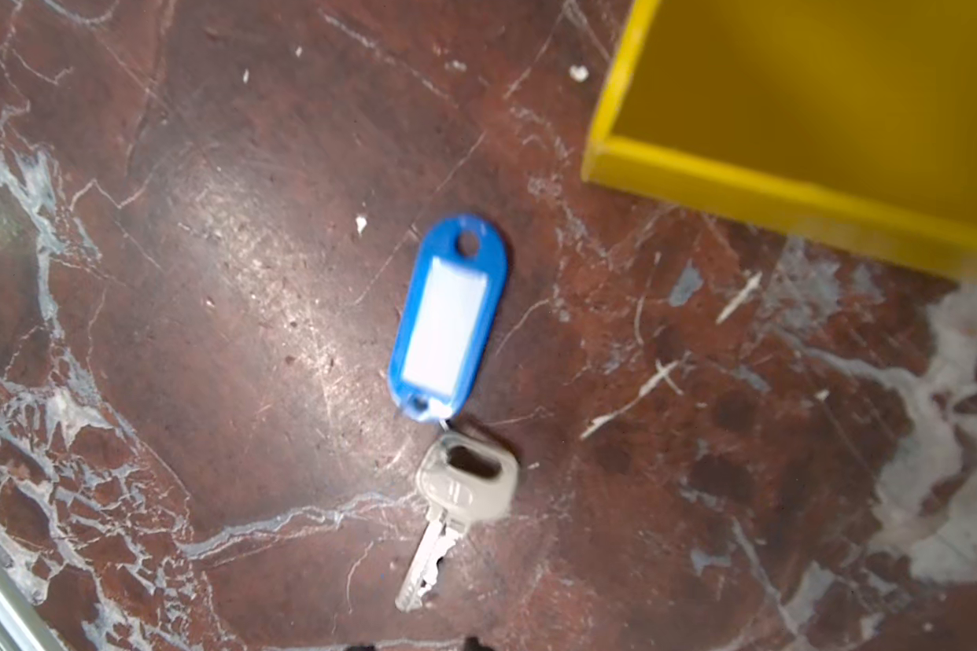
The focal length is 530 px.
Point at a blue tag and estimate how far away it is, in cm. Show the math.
Position in the image: (456, 281)
Edges: (420, 420), (475, 217)
Apparent size = √((475 - 420)² + (420 - 217)²) = 210 px
Real size ≈ 5.0 cm
Distance = focal length · real size / apparent size = 530 · 5.0 / 210 = 12.6 cm
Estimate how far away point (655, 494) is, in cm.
13.2
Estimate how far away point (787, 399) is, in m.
0.12
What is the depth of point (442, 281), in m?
0.13
